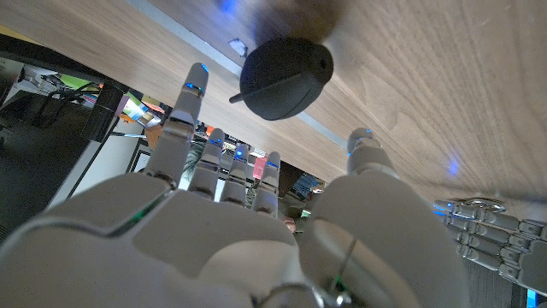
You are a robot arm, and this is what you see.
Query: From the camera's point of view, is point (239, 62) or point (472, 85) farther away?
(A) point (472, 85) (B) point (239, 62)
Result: B
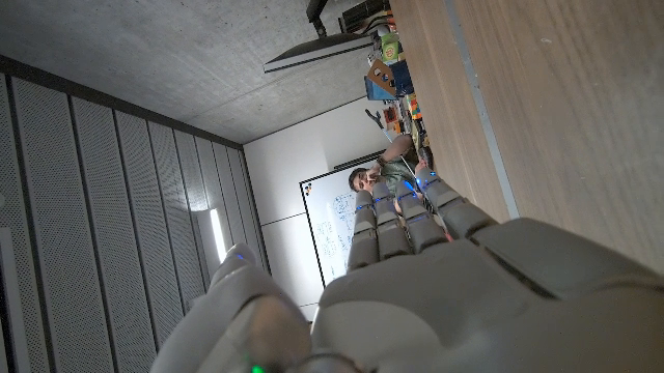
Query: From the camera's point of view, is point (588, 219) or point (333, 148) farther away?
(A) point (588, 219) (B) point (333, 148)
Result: B
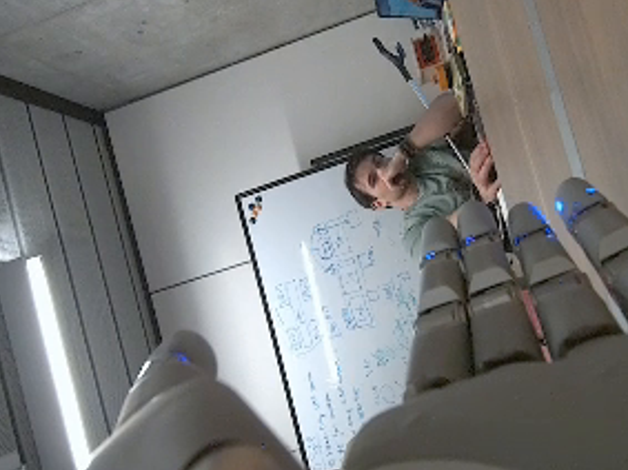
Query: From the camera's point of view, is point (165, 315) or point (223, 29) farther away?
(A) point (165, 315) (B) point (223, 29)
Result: A
